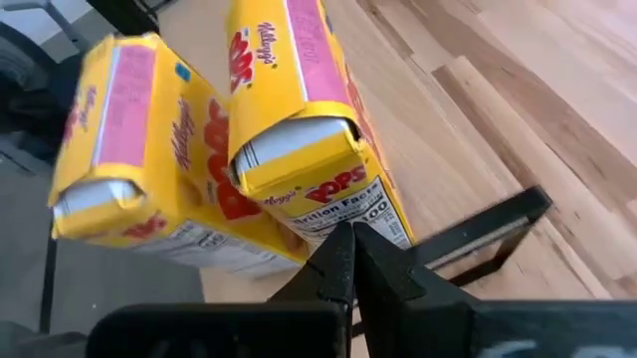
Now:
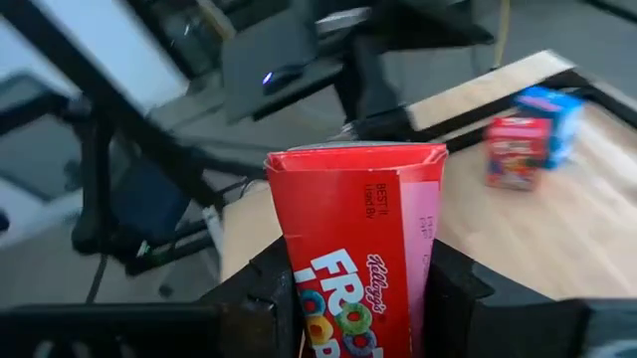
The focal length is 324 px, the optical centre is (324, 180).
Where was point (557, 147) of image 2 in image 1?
out of view
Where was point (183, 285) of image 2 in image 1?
hidden
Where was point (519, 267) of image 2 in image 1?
[541, 31]
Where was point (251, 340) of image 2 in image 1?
on the gripper
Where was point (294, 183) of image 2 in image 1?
moved
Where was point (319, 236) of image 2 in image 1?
moved
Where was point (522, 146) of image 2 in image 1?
out of view
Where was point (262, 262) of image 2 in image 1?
on the gripper
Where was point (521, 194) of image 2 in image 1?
out of view
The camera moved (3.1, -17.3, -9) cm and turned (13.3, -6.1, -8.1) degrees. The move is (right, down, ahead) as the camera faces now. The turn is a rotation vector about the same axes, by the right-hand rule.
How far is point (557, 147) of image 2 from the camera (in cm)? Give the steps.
In image 1: out of view, so can't triangulate
Depth by eye ~ 50.1 cm
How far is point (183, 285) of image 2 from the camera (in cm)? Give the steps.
In image 1: hidden, so can't triangulate
Depth by eye ~ 178.2 cm
